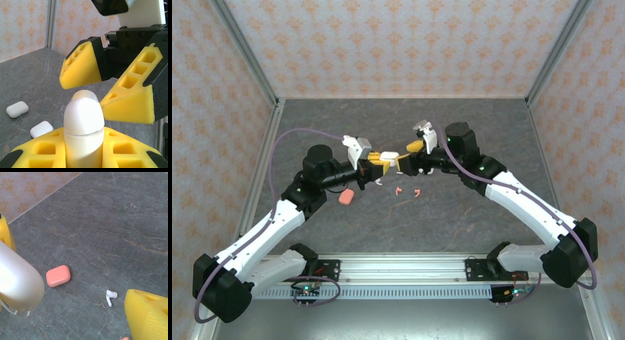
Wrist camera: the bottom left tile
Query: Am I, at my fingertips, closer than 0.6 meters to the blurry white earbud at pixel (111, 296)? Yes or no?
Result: Yes.
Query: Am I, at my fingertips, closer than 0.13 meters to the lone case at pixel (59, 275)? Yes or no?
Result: No.
